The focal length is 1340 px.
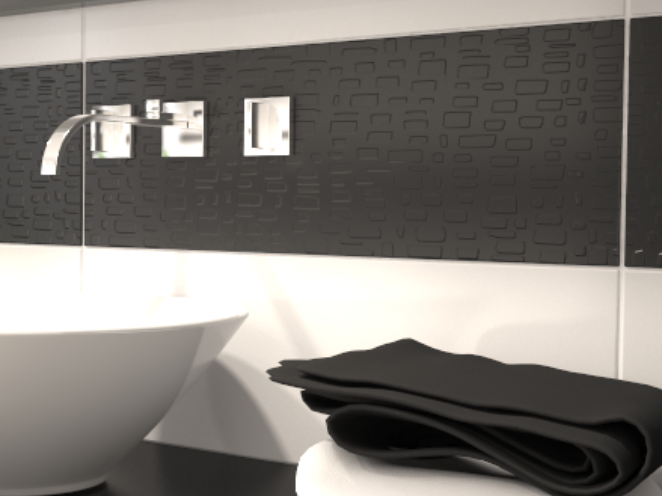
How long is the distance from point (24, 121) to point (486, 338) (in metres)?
0.87

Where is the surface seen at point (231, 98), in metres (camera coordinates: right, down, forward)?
(-0.14, -0.20, 1.83)

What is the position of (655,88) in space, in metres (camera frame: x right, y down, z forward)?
(0.36, -0.18, 1.48)

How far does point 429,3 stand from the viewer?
1649 millimetres

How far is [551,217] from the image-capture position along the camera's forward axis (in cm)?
156

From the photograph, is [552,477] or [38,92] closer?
[552,477]

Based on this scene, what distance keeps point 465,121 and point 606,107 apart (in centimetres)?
18

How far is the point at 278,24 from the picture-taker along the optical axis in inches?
70.2

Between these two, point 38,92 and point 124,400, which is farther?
point 38,92

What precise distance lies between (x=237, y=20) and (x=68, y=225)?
0.44 metres

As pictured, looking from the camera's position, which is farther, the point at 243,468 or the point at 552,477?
the point at 243,468

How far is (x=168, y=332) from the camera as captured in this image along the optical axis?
1.44 metres

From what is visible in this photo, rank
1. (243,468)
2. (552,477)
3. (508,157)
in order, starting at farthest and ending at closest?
(243,468) → (508,157) → (552,477)

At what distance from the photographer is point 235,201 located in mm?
1830

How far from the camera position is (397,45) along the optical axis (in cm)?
168

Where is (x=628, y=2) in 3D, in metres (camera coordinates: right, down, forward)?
(0.33, -0.27, 1.50)

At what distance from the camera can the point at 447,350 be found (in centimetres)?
164

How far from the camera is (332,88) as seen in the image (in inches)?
68.3

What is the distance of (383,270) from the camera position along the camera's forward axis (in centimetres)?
169

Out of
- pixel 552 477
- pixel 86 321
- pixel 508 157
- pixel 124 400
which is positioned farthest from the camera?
pixel 86 321

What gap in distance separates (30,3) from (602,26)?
89 cm

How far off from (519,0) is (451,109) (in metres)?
0.15

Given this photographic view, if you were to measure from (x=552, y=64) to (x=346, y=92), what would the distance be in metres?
0.29
